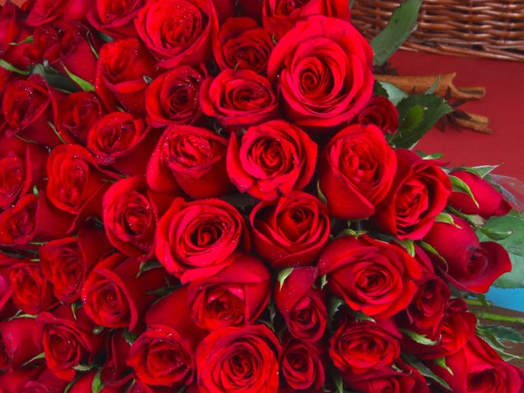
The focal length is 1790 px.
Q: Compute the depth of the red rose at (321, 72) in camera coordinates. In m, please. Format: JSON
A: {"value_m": 0.884}
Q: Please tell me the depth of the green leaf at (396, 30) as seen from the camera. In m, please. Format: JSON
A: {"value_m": 0.991}
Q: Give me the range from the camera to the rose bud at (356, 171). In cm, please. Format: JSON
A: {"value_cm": 87.9}
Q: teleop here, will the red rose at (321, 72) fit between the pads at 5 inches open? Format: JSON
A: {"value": true}
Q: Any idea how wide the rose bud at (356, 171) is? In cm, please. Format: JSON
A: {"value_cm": 3.7}
